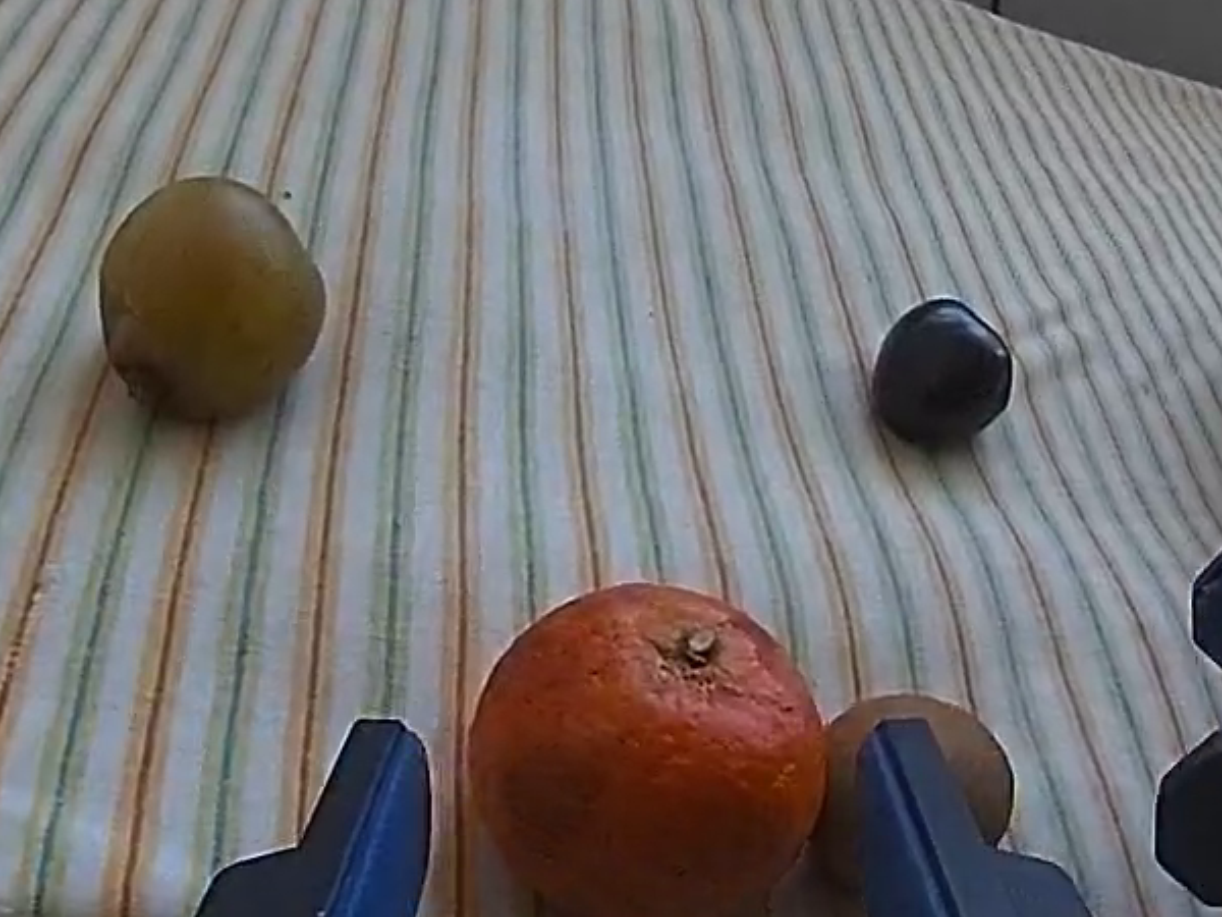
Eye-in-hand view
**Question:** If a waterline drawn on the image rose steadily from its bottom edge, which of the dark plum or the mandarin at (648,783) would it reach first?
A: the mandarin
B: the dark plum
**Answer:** A: the mandarin

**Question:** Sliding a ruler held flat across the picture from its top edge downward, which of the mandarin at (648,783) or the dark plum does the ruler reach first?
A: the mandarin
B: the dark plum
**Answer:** B: the dark plum

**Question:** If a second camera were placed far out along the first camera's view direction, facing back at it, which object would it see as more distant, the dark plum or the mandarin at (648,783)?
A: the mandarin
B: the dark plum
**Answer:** A: the mandarin

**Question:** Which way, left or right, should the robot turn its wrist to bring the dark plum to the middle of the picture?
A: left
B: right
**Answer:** B: right

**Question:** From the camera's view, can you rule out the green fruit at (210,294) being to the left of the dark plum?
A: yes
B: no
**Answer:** B: no

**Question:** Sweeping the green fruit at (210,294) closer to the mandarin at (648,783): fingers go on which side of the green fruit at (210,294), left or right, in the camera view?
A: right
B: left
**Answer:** B: left

